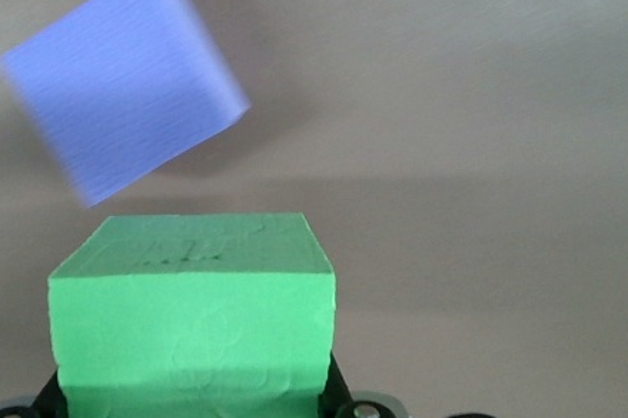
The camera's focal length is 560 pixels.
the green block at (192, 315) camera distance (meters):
0.11
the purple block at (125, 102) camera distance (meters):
0.19
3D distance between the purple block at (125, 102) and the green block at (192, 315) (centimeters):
9
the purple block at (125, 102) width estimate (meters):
0.06
